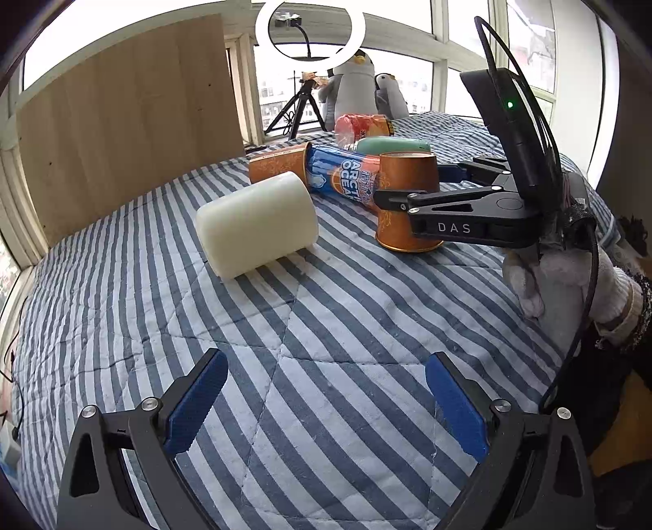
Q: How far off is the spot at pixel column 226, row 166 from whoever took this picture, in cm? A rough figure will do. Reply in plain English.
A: From the viewpoint of this photo, the spot at pixel column 226, row 166 is 45 centimeters away.
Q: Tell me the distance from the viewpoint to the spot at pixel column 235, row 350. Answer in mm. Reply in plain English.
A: Measured from the camera, the spot at pixel column 235, row 350 is 167 millimeters away.
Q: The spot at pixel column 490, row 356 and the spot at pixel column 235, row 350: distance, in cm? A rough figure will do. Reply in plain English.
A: The 3D distance between the spot at pixel column 490, row 356 and the spot at pixel column 235, row 350 comes to 18 centimeters.
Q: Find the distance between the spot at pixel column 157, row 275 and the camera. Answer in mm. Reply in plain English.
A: Seen from the camera, the spot at pixel column 157, row 275 lies at a depth of 230 millimeters.
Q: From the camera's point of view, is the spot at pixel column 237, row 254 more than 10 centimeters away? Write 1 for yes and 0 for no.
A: 1
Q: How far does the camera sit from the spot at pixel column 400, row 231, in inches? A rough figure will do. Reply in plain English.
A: The spot at pixel column 400, row 231 sits 9 inches from the camera.
